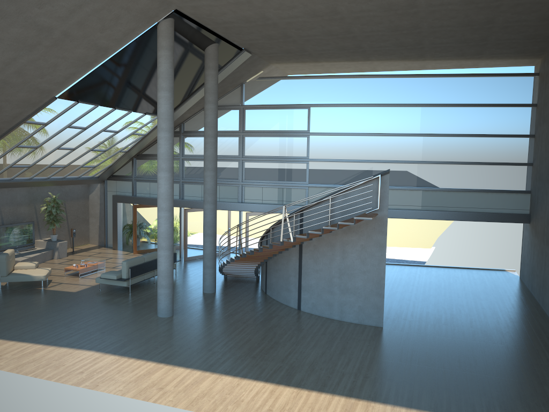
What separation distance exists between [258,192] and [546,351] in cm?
1018

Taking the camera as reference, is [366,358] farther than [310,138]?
No

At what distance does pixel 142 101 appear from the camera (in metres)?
14.4

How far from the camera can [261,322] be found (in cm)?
1112

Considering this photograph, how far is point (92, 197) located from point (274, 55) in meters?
10.7

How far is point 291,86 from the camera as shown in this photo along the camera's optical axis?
648 inches

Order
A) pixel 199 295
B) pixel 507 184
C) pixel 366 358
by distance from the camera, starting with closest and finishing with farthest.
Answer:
pixel 366 358 < pixel 199 295 < pixel 507 184

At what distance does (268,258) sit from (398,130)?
257 inches

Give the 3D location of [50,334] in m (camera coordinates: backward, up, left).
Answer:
(-10.09, -2.72, 4.75)

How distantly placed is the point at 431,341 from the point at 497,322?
2.45m

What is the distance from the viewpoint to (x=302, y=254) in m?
11.9

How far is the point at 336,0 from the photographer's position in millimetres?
9896

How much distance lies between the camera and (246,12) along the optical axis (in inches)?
425

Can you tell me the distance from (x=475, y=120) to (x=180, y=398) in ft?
41.6

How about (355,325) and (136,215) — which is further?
(136,215)

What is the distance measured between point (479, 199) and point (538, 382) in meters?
8.27

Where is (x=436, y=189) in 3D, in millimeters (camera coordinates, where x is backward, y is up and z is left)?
(-15726, 541, -5364)

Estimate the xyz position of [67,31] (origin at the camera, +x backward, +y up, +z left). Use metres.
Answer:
(-9.64, 3.53, 4.20)

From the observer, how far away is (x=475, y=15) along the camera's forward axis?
35.0ft

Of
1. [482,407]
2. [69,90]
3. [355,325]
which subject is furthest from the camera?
[69,90]

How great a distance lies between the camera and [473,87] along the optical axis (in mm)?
15353

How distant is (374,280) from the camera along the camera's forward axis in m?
10.9

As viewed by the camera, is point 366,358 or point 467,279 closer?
point 366,358
